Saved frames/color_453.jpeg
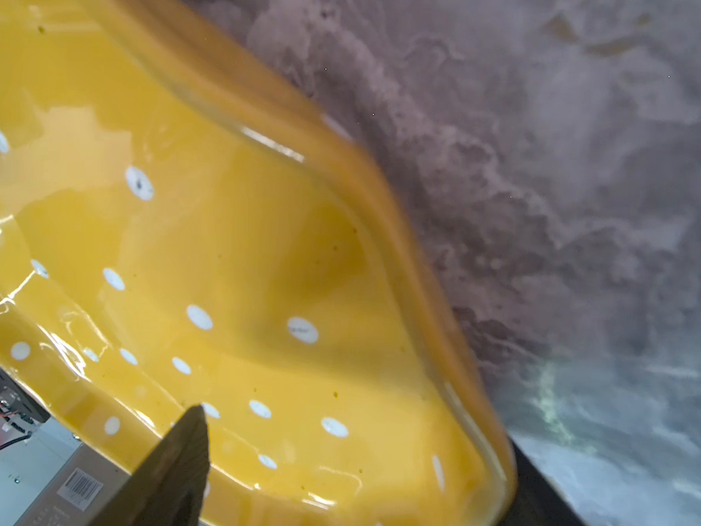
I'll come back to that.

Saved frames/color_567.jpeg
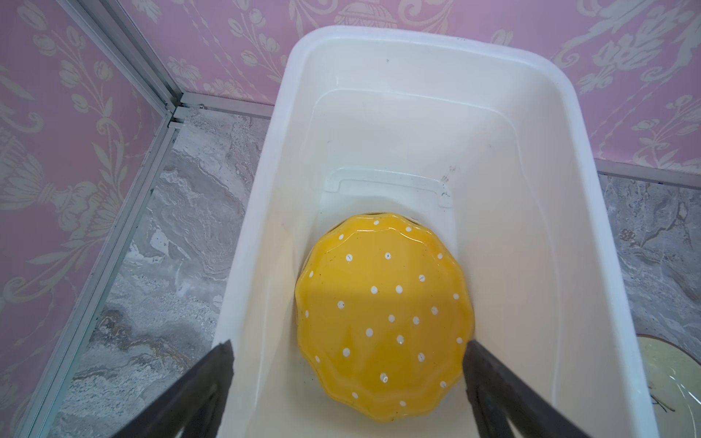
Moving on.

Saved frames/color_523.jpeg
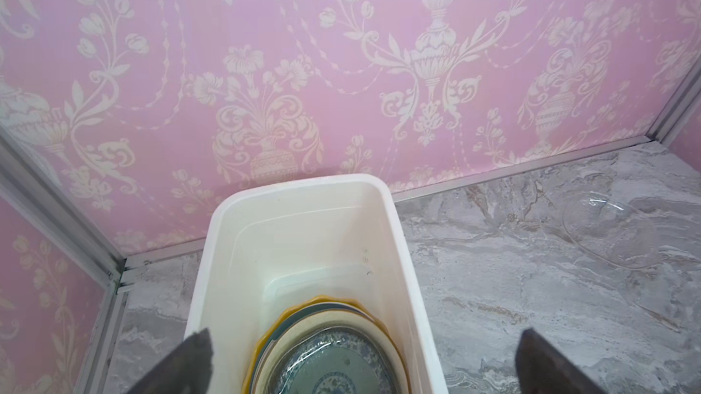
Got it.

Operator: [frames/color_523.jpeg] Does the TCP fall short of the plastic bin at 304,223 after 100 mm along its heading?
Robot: Yes
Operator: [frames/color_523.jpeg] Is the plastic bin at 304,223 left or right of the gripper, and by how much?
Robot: 86 mm to the left
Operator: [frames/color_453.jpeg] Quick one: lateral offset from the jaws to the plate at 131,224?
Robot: 54 mm to the left
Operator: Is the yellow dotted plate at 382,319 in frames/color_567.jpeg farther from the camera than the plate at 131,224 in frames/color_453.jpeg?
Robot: Yes
